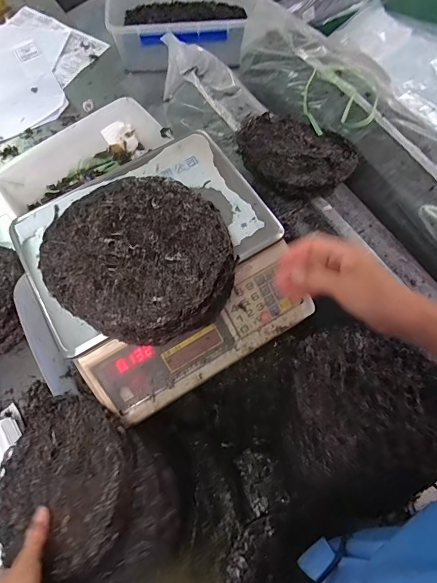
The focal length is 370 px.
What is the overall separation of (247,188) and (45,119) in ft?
2.373

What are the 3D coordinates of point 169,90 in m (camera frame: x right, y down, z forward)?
(-0.102, -0.422, 0.777)

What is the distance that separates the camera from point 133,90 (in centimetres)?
110.7

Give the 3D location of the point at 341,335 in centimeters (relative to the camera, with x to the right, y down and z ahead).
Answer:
(17.8, 6.4, 53.6)

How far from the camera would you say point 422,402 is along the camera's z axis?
1.542 ft

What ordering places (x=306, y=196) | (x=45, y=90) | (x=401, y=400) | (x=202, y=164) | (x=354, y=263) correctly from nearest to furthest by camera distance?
(x=354, y=263) < (x=401, y=400) < (x=202, y=164) < (x=306, y=196) < (x=45, y=90)

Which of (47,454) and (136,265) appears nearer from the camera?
(136,265)

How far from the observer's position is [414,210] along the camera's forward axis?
2.091 feet

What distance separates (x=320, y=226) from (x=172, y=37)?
1.628 feet

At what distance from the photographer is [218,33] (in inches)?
40.54

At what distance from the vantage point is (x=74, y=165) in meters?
0.830

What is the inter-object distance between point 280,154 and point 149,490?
54.4cm

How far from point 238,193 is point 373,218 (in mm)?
273

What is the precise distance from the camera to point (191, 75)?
29.87 inches

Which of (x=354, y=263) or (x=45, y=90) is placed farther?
(x=45, y=90)

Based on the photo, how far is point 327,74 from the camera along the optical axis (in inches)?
28.76

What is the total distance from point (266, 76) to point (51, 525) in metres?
0.873

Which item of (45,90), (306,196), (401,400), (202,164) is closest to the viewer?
(401,400)

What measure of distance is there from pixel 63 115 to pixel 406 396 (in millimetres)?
1012

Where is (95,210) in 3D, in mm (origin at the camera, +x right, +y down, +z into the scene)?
(-148, -97, 445)

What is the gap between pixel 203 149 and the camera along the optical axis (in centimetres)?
55.3

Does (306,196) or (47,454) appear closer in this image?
(47,454)

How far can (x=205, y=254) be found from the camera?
1.389 feet
